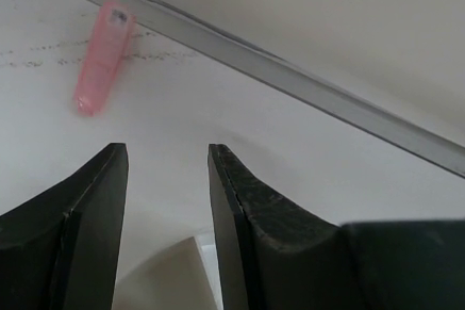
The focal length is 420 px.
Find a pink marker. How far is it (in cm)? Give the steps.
Position in the image: (114, 25)
Opposite edges: (86, 53), (119, 64)
Size in pixels = √((119 − 86)² + (64 − 53)²) = 35 px
Physical size ≈ 2.7 cm
Depth = focal length × physical size ÷ size in pixels = 420 × 2.7 ÷ 35 = 32.4 cm
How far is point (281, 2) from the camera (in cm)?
28.0
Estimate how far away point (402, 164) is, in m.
0.290
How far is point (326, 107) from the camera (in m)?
0.315
